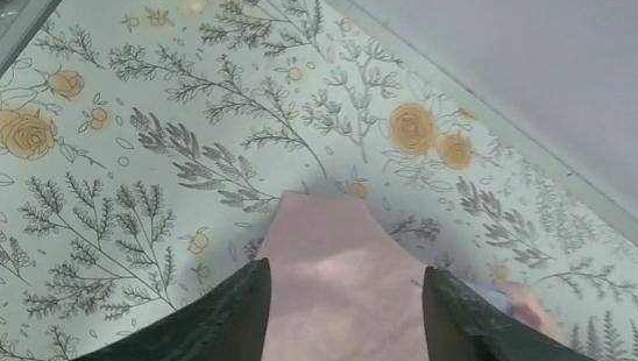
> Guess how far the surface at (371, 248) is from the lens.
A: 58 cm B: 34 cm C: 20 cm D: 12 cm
B
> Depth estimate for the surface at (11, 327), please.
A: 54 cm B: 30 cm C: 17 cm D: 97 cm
B
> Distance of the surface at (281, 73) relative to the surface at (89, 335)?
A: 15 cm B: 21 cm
B
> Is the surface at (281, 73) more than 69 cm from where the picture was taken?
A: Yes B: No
B
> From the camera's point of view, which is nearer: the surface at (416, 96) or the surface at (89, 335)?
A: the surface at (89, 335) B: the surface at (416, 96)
A
